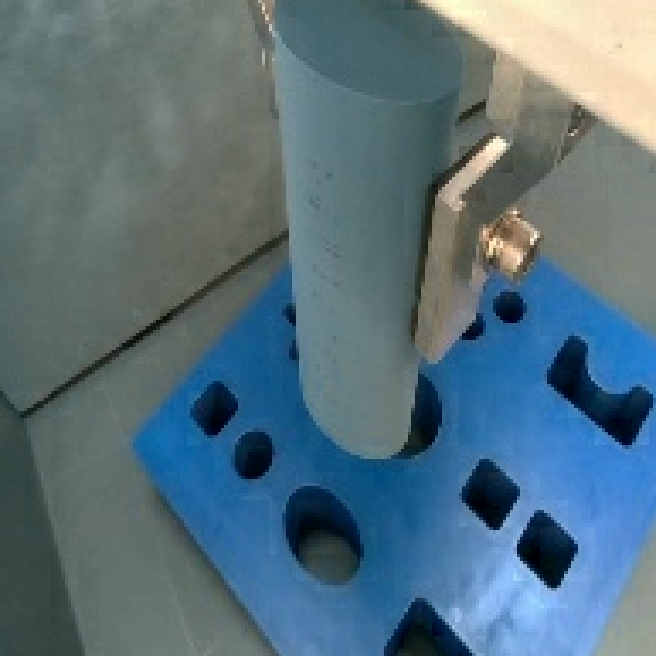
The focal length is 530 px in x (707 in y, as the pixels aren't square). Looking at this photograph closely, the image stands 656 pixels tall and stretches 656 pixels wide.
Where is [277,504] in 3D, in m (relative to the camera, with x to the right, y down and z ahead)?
(-0.026, 0.068, 0.271)

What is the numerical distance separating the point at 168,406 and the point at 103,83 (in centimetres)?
17.6

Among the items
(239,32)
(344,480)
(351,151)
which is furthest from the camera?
(239,32)

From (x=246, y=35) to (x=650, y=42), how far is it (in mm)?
368

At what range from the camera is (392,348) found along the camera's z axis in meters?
0.139

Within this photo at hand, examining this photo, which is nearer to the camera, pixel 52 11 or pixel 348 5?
pixel 348 5

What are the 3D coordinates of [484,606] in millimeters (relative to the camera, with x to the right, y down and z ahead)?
(72, 97, 239)

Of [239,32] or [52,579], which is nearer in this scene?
[52,579]

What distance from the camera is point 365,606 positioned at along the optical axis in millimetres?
244

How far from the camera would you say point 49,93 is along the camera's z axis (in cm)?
35.3

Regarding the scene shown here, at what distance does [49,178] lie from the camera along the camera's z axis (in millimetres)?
357

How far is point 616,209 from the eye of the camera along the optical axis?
403 millimetres

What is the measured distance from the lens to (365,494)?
269 mm

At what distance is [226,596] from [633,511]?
8.62 inches

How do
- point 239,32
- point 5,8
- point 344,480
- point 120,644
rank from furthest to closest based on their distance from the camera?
1. point 239,32
2. point 5,8
3. point 120,644
4. point 344,480

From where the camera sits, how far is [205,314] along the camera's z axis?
1.290 ft

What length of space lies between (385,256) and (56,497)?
0.303 metres

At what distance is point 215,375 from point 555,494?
190 millimetres

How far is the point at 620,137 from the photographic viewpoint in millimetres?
438

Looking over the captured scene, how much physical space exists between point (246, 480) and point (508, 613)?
0.138m

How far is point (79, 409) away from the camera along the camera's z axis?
368 mm

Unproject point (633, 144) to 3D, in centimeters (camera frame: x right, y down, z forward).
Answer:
(25.0, -11.2, 43.3)

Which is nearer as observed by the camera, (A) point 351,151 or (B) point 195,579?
(A) point 351,151
